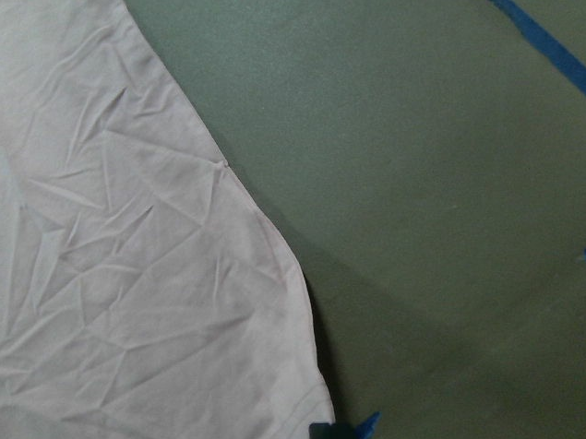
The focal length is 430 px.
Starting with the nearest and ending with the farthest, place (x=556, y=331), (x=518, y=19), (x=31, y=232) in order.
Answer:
1. (x=556, y=331)
2. (x=518, y=19)
3. (x=31, y=232)

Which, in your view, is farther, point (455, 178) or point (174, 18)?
point (174, 18)

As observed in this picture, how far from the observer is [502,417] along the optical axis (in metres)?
0.188

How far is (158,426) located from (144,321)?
53 millimetres

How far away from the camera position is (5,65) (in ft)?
0.894

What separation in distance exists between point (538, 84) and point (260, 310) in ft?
0.585

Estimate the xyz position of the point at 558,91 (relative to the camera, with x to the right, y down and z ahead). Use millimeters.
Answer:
(130, -63, 208)

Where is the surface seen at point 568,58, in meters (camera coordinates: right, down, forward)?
(0.137, -0.080, 0.210)

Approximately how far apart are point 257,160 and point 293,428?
135 mm

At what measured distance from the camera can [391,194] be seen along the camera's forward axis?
21.4 centimetres

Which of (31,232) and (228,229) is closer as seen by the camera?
(228,229)

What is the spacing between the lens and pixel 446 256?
0.669 feet

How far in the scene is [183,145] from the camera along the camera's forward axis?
0.785 ft

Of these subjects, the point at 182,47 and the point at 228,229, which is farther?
the point at 182,47

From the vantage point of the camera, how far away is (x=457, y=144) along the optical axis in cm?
21.3

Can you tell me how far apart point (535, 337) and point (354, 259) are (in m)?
0.087

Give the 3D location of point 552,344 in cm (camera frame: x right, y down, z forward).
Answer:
(11.5, 5.6, 18.9)

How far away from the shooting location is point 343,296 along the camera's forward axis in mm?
209

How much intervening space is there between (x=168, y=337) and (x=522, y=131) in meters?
0.206

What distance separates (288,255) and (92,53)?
0.176 m

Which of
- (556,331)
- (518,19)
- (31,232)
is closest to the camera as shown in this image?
(556,331)

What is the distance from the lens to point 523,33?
0.710 feet

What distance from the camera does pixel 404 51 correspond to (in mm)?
226
